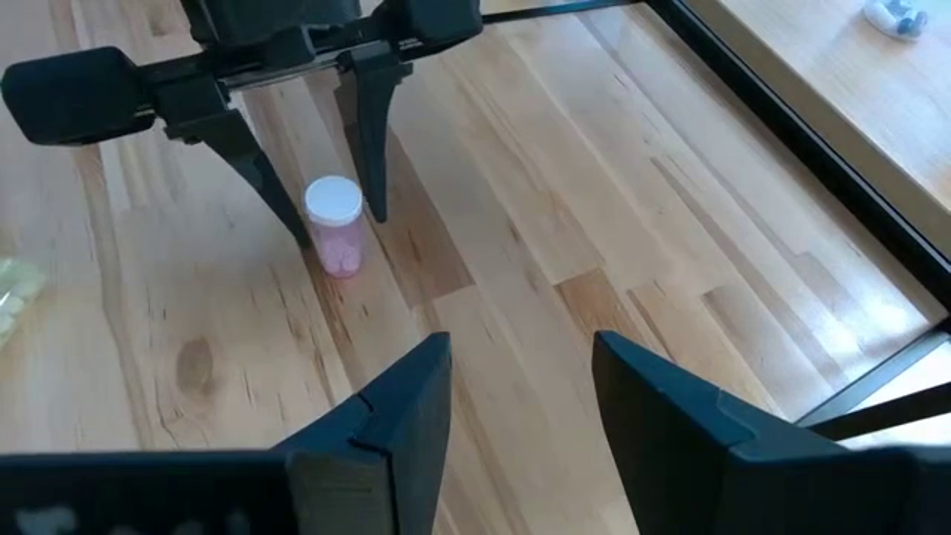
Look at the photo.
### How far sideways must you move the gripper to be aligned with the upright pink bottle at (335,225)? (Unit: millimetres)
From here, 82 mm left.

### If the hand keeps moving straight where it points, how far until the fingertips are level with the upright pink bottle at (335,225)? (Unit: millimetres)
It's 126 mm.

